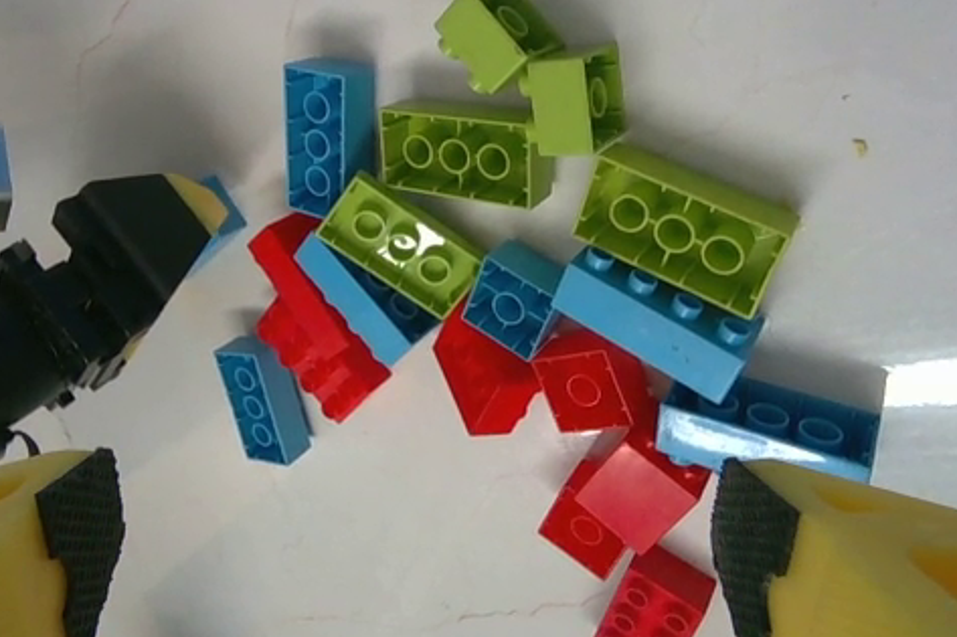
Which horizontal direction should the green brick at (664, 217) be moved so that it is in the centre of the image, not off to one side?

left

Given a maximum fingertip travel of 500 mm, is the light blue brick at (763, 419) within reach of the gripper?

Yes.

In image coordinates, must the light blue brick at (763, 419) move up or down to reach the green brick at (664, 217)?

up

